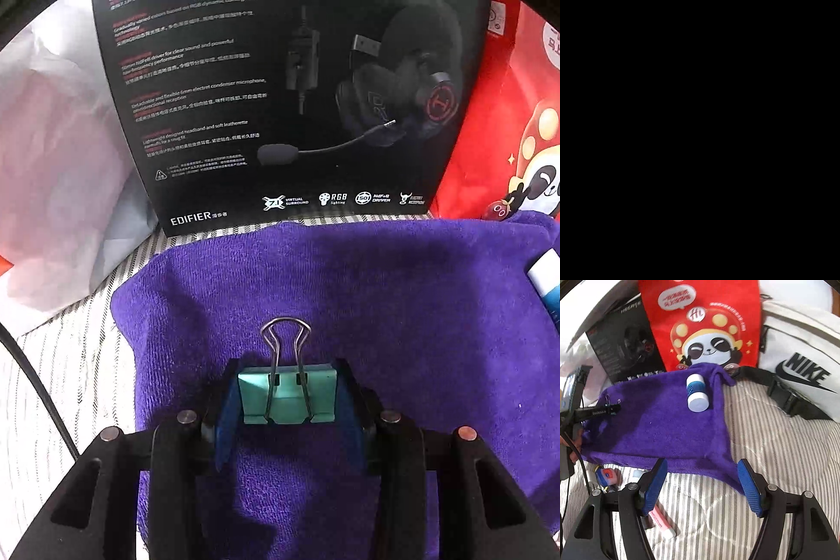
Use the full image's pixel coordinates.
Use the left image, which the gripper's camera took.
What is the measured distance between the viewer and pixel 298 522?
81mm

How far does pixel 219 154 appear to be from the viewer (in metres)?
0.14

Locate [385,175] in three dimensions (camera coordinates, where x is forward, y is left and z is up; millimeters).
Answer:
(158, -70, 72)

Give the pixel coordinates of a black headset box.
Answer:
(292, 108)

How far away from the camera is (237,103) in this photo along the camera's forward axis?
11.2 centimetres

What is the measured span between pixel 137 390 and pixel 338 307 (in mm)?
108

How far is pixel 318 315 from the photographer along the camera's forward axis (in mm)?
138

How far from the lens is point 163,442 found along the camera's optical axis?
6.1cm

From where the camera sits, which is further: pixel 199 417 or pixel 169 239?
pixel 169 239

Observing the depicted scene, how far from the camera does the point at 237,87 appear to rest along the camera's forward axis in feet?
0.34

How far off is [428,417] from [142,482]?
133 millimetres

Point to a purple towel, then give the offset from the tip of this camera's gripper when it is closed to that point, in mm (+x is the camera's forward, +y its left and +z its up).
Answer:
(421, 323), offset (6, -77, 20)

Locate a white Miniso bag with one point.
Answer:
(33, 172)

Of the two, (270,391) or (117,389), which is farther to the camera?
(117,389)

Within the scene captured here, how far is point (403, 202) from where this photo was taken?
179 millimetres

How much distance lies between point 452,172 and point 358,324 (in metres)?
0.14

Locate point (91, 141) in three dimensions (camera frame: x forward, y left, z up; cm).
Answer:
(10.1, 10.1, 7.7)

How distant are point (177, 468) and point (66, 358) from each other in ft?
0.47

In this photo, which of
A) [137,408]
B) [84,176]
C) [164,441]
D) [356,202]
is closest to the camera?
[164,441]

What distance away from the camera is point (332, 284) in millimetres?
140

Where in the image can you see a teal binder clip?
(287, 397)
